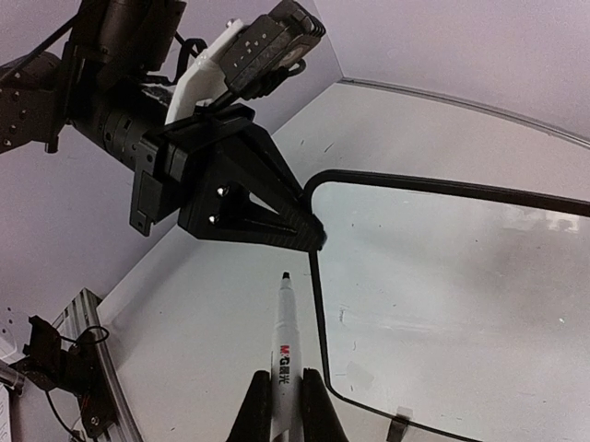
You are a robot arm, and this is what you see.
depth reading for point (498, 236): 0.129 m
depth reading for the white marker seen at (285, 345): 0.100 m
depth reading for point (133, 422): 0.344 m
depth reading for point (156, 334): 0.431 m
